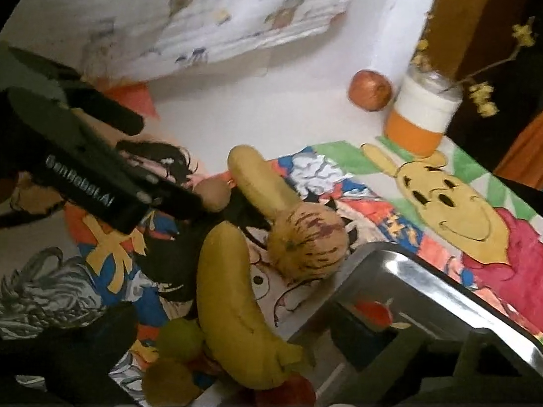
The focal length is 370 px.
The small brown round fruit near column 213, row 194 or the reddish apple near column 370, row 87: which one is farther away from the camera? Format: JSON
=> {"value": "reddish apple"}
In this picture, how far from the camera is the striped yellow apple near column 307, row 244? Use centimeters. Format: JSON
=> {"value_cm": 22.8}
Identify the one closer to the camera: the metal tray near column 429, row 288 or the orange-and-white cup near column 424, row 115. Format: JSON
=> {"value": "metal tray"}
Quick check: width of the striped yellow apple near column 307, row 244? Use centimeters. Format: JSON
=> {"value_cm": 5.5}
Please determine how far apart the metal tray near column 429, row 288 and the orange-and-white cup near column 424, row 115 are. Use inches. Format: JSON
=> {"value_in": 9.8}
